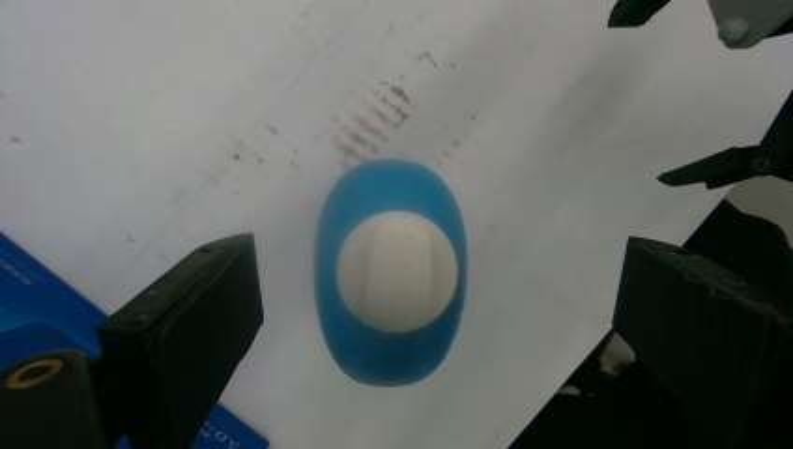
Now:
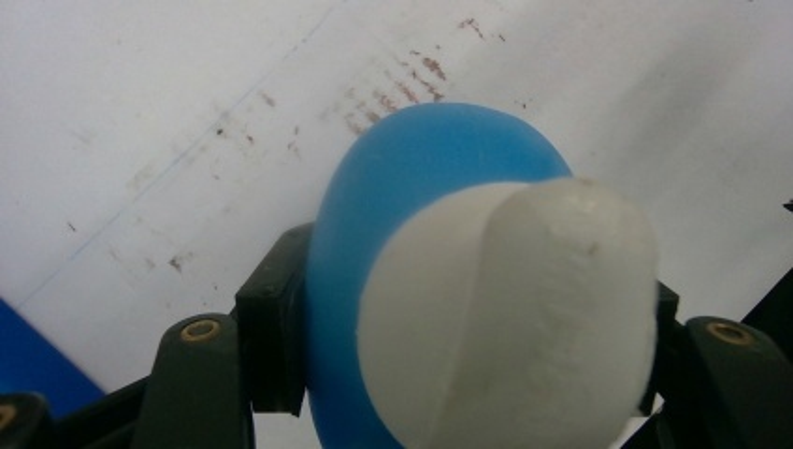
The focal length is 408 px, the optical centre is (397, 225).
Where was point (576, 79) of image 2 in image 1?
[514, 93]
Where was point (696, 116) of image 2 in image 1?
[612, 116]
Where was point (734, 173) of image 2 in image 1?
[645, 158]
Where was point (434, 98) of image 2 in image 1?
[402, 117]
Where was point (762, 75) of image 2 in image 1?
[662, 79]
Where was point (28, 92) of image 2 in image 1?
[89, 138]
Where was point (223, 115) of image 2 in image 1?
[238, 143]
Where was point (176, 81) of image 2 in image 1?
[200, 120]
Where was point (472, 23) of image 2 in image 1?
[427, 55]
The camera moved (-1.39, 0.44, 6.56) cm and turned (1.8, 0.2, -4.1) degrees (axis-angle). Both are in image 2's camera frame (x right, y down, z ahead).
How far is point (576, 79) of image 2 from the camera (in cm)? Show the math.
Same point in image 1: (514, 93)
Lens distortion: small
Without the rotation = (514, 93) rotated by (-1.8, -0.2, 4.1) degrees = (520, 116)
Parallax in x = 520 - 576 = -56 px
Pixels from centre = 520 - 397 = 123 px
Depth = (focal length · move right - pixels from centre · move ahead) / parallax = (408 · (-1.39) - 123 · 6.56) / (-56) = (-567.12 - 806.88) / (-56) = -1374 / (-56) = 24.5 cm
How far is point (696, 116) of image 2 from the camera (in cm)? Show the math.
Same point in image 1: (612, 116)
Lens distortion: small
Without the rotation = (612, 116) rotated by (-1.8, -0.2, 4.1) degrees = (615, 145)
Parallax in x = 615 - 696 = -81 px
Pixels from centre = 615 - 397 = 218 px
Depth = (focal length · move right - pixels from centre · move ahead) / parallax = (408 · (-1.39) - 218 · 6.56) / (-81) = (-567.12 - 1430.08) / (-81) = -1997.2 / (-81) = 24.7 cm
